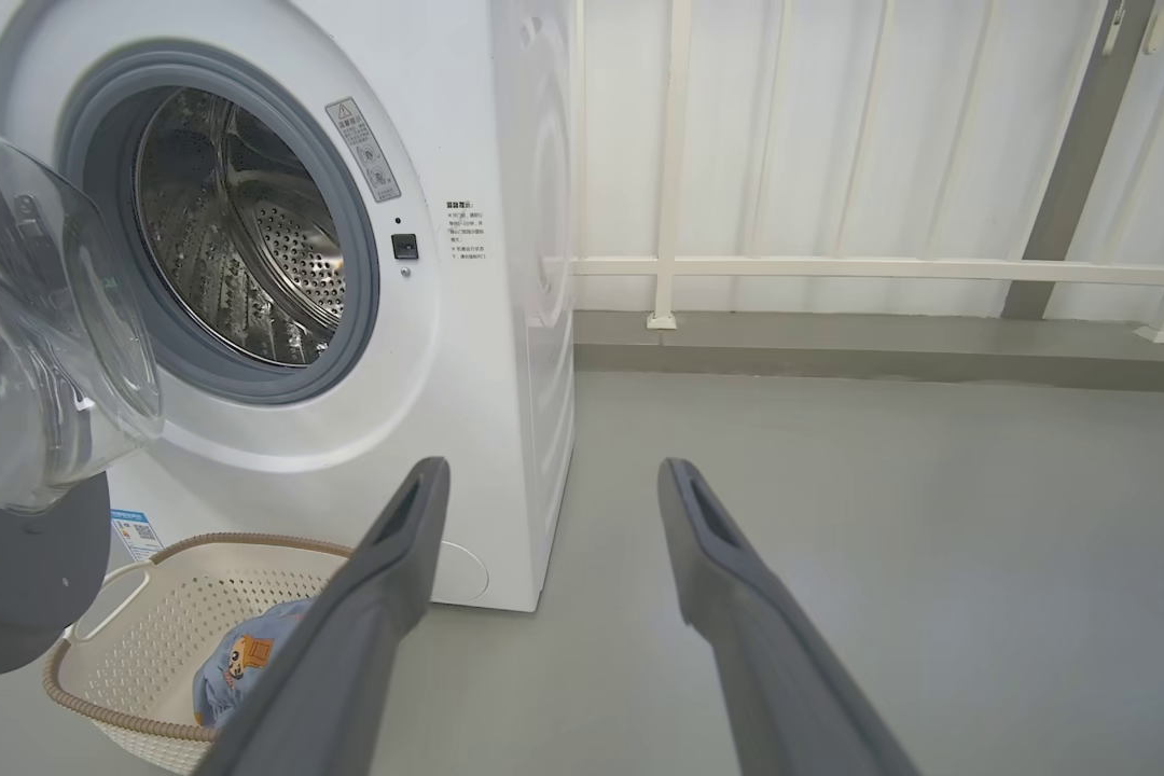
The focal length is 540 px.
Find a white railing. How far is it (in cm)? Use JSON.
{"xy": [826, 267], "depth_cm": 119.3}
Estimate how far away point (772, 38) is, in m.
1.058
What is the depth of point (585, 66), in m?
1.098
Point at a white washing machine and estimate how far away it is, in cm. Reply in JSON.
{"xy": [308, 143], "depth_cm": 43.3}
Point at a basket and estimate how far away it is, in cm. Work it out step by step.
Position in the image: (122, 666)
Edges: (105, 732), (250, 535)
Span in pixels = sqrt((250 - 105)**2 + (732 - 535)**2) = 245 px
Physical span ~ 22.9 cm
Distance from the camera = focal length * physical span / span in pixels = 540 * 22.9 / 245 = 50.5 cm
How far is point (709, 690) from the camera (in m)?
0.563
